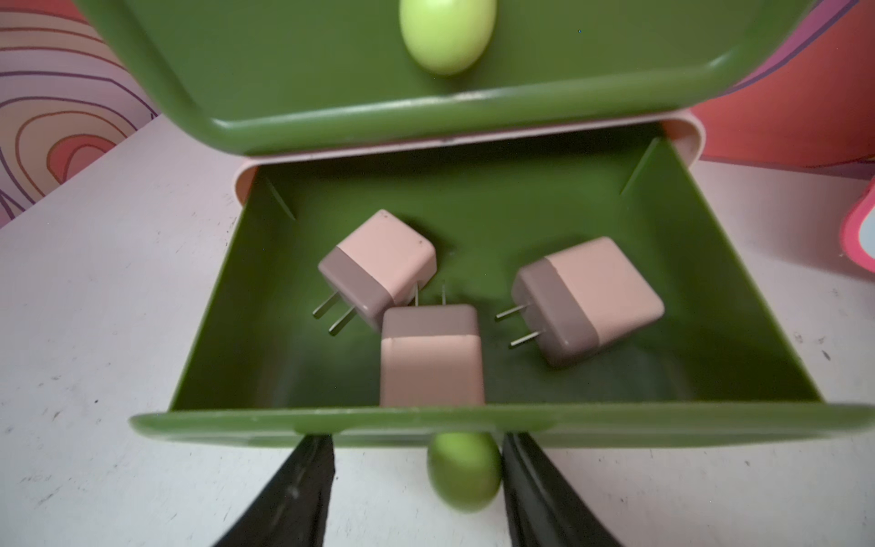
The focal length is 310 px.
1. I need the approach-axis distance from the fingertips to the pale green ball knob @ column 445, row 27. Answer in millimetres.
30 millimetres
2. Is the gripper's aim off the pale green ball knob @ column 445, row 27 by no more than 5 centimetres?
no
